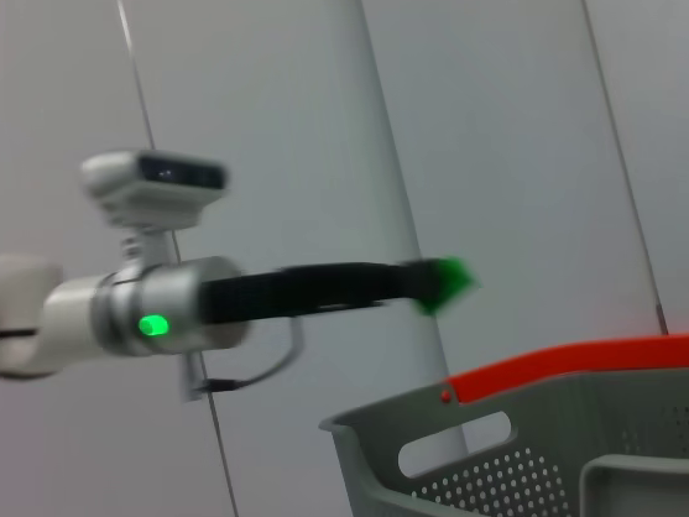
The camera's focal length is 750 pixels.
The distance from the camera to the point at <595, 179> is 614 millimeters.
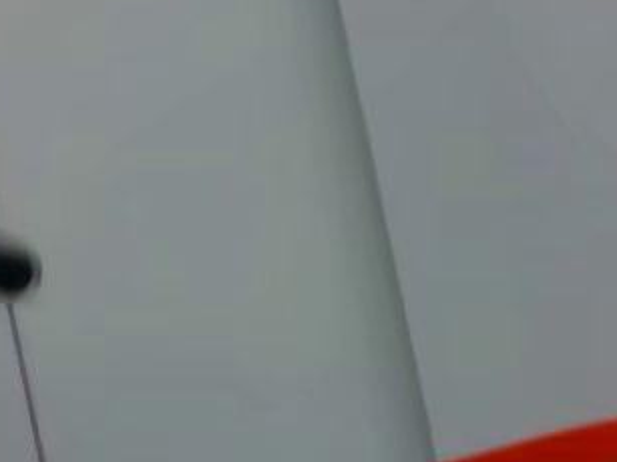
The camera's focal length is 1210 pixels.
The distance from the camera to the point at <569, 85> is 692 millimeters.
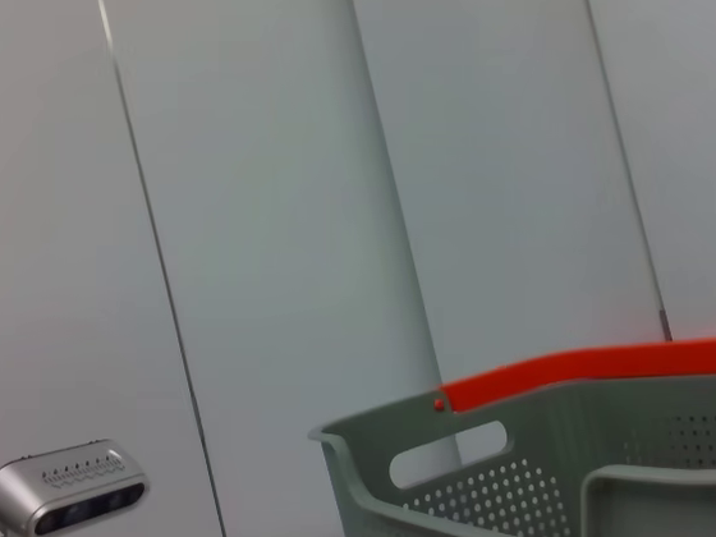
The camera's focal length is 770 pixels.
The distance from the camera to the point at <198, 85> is 888 millimeters.
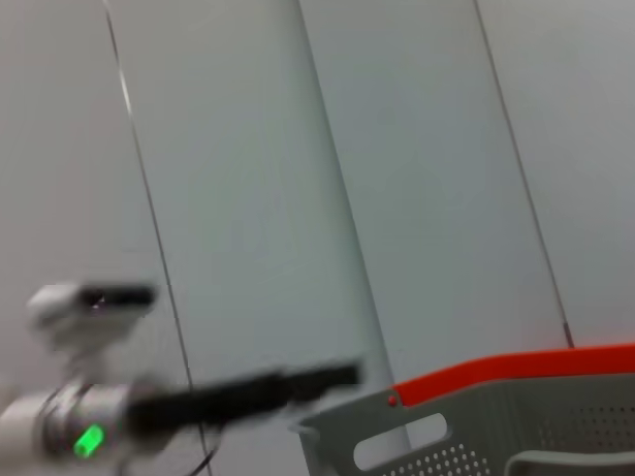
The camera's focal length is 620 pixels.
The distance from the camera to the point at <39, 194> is 837 millimeters.
